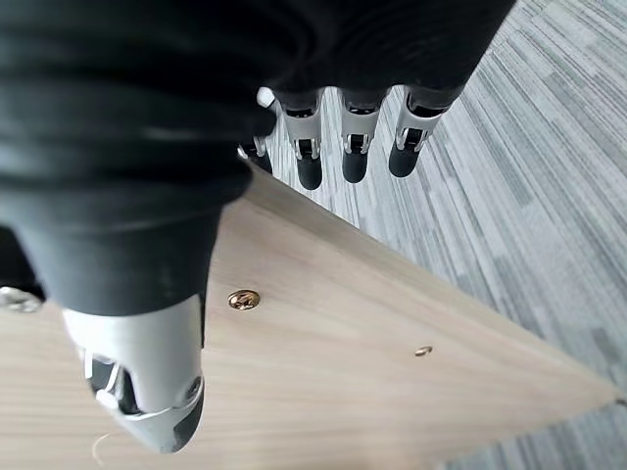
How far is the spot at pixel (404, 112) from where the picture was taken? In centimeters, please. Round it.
14 cm
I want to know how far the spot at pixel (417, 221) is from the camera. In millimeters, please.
924 mm
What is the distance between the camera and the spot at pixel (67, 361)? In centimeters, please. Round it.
11 cm
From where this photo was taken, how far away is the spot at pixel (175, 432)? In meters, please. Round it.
0.07 m
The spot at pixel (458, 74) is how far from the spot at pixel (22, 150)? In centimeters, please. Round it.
10 cm
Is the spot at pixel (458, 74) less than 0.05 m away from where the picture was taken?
no
